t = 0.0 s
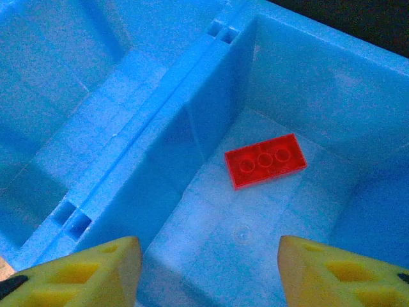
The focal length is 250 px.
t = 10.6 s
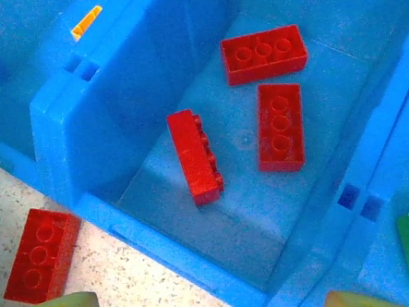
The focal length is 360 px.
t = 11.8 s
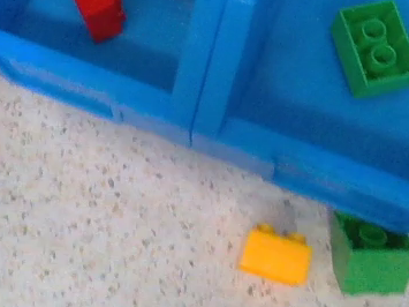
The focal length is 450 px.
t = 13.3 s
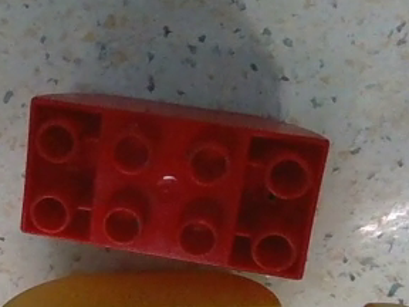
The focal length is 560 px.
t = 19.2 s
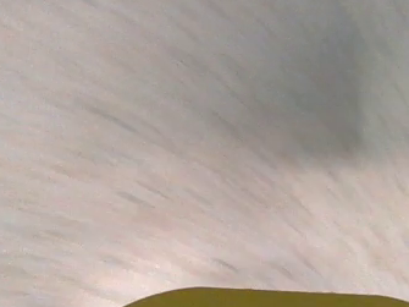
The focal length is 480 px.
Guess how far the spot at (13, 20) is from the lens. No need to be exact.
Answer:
The spot at (13, 20) sits about 0.16 m away.
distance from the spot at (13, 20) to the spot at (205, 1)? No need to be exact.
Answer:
Looks like 0.06 m.
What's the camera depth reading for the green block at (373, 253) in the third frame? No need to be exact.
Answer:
Roughly 0.22 m from the viewpoint.
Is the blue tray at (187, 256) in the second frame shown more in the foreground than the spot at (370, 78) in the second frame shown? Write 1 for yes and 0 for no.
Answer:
1
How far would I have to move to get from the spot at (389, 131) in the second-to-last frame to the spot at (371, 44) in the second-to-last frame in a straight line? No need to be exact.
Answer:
Straight line: 0.02 m.
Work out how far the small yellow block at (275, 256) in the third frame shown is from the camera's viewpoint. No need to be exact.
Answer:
Close to 0.22 m.
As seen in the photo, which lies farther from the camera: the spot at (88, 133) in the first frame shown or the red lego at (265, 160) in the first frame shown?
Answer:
That would be the spot at (88, 133) in the first frame shown.
